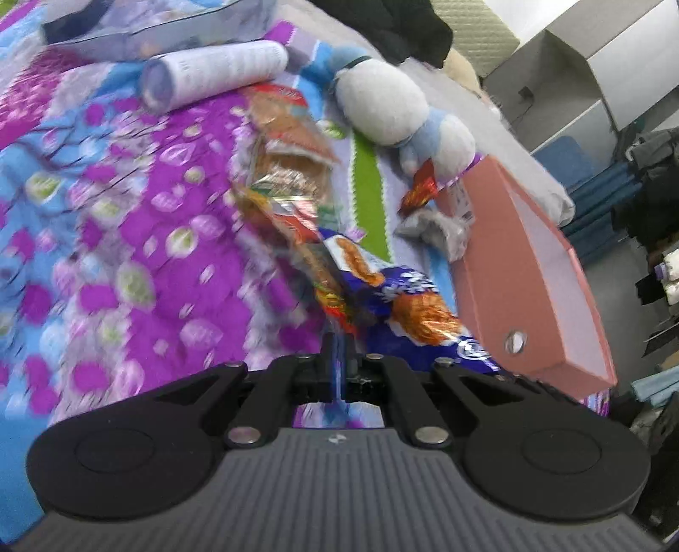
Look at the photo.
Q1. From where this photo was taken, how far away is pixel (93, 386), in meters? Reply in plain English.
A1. The camera is separated from pixel (93, 386) by 0.126 m.

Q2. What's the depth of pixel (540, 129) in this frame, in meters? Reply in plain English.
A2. From where the picture was taken, pixel (540, 129) is about 1.726 m away.

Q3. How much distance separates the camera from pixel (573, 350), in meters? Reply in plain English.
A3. In this image, the depth of pixel (573, 350) is roughly 0.470 m.

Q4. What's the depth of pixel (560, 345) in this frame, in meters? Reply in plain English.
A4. Relative to the camera, pixel (560, 345) sits at a depth of 0.230 m.

